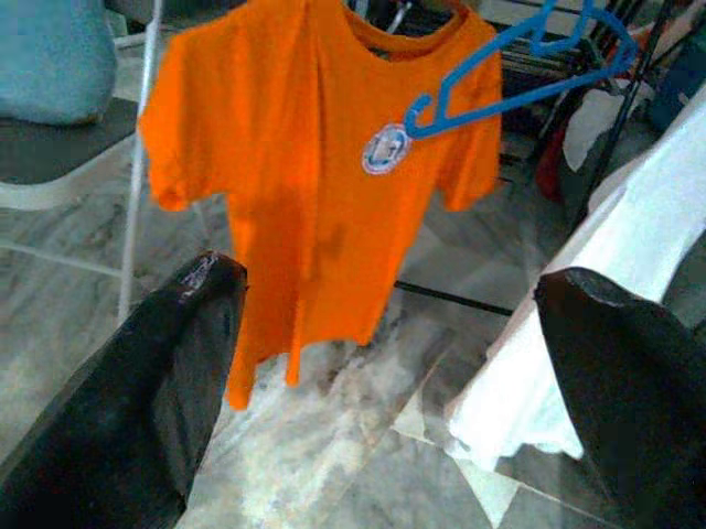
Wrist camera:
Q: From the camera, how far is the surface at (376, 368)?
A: 95.4 cm
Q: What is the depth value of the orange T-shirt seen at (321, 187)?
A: 52.2 cm
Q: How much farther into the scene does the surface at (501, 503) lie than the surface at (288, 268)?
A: 22.0 cm
